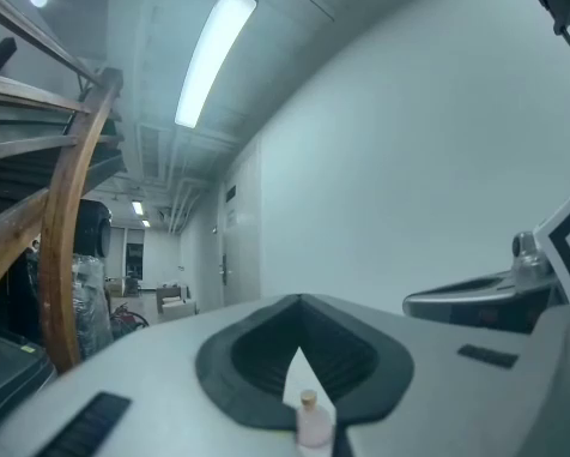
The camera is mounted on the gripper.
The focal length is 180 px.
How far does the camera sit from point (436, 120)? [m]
From where the picture was taken, point (436, 120) is about 0.396 m away.
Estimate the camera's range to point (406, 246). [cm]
Seen from the camera, point (406, 246) lies at a depth of 50.0 cm.
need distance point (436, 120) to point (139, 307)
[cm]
Measured point to point, point (436, 120) and point (139, 307) are 562.3 cm apart.
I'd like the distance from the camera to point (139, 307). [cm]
The camera is separated from point (139, 307) by 363.7 cm.
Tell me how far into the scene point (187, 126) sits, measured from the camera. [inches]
The distance from the camera to point (187, 126) is 51.4 in.
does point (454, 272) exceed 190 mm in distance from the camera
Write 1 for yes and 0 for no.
1
